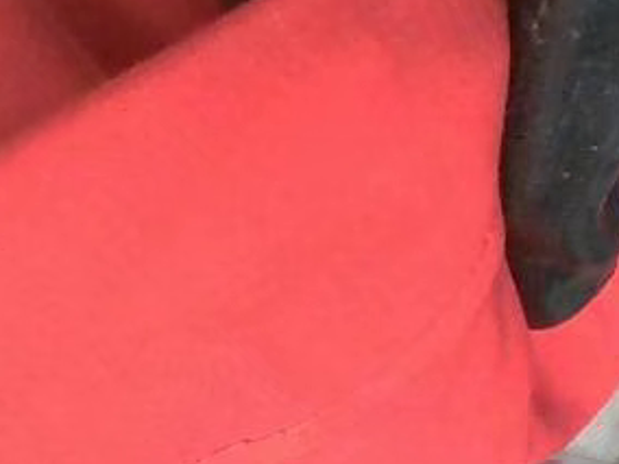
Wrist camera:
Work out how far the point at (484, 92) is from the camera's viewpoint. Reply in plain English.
The depth is 5.9 cm.
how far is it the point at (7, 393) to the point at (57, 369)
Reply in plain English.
~0.5 cm
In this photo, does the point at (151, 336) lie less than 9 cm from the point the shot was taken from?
Yes
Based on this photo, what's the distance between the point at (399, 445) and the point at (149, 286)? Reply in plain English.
Roughly 3.0 cm.
